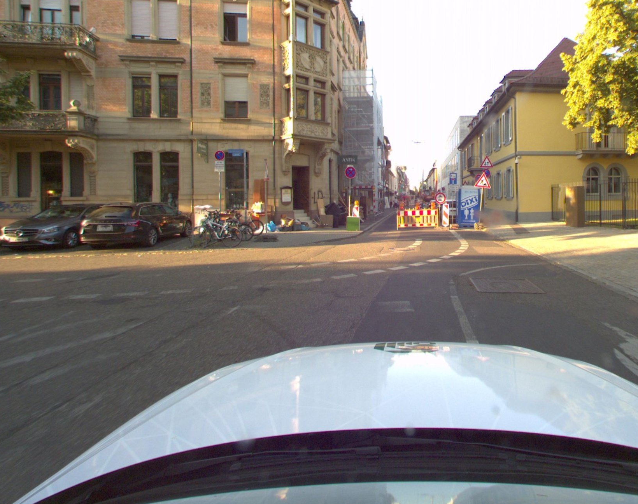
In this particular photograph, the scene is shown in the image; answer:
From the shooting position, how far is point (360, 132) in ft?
82.5

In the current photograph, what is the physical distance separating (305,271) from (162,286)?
260cm

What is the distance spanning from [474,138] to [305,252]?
29396mm

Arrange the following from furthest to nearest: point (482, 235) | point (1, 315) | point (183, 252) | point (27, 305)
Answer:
1. point (482, 235)
2. point (183, 252)
3. point (27, 305)
4. point (1, 315)

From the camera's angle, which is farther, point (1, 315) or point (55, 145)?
point (55, 145)

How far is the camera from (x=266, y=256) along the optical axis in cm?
1132

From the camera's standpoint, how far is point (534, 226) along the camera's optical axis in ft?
58.1

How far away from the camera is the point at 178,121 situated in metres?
19.5

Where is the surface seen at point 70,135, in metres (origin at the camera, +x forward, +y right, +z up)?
(18.74, -10.55, 5.19)

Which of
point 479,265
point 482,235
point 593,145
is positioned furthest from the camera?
point 593,145

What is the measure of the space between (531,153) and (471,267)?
15347mm

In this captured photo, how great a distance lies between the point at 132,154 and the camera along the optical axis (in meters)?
20.2

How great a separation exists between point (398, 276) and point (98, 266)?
24.7 feet

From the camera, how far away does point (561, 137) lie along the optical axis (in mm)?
19078

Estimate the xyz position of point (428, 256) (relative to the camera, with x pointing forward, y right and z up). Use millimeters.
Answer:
(10006, 3037, -138)

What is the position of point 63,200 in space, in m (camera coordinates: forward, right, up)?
(20.33, -11.44, 2.55)

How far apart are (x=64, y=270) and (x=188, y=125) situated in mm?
11304

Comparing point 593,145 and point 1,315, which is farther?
point 593,145

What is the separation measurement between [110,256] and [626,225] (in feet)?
66.5

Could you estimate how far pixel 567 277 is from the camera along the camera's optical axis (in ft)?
22.3

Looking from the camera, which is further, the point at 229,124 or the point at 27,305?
the point at 229,124

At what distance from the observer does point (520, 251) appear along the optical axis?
1070 centimetres

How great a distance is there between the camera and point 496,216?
25.9 meters
